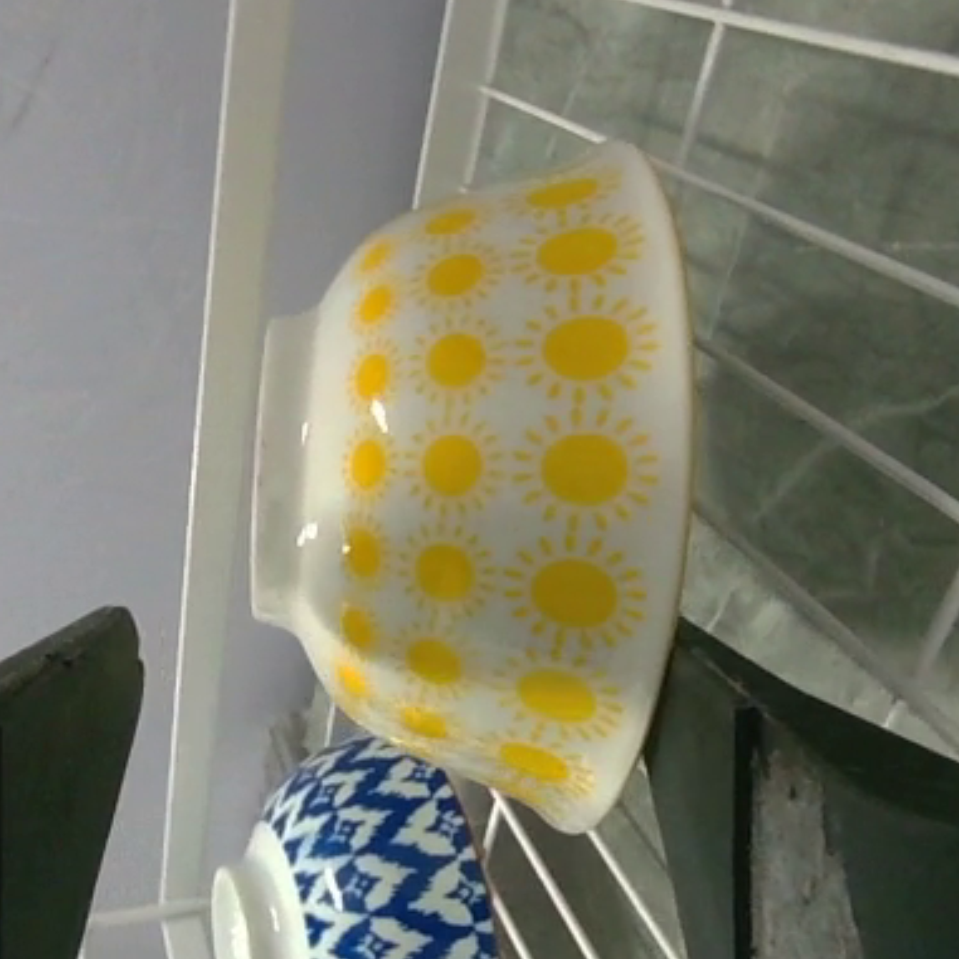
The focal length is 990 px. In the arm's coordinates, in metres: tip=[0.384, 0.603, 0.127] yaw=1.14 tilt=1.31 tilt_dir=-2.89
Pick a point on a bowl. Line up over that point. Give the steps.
Bowl: at (351, 919)
Going straight down, the gripper lands at: (916, 591)
Offset right in the image ≈ -0.102 m
Offset up in the image ≈ -0.094 m
Image right, in the arm's axes = (cos(yaw), sin(yaw)) = (cos(1.14), sin(1.14)) = (0.418, 0.909)
Image up, in the arm's axes = (-sin(yaw), cos(yaw)) = (-0.909, 0.418)
Move = offset right × image right + offset up × image up = -0.102 × (0.418, 0.909) + (-0.094) × (-0.909, 0.418) = (0.043, -0.132) m
Goal = tip + move = (0.384, 0.603) + (0.043, -0.132) = (0.427, 0.471) m
Length of the move = √(0.043² + (-0.132)²) = 0.139 m
Lined up before the move (within 0.02 m)? 0.139 ≥ 0.02, so no
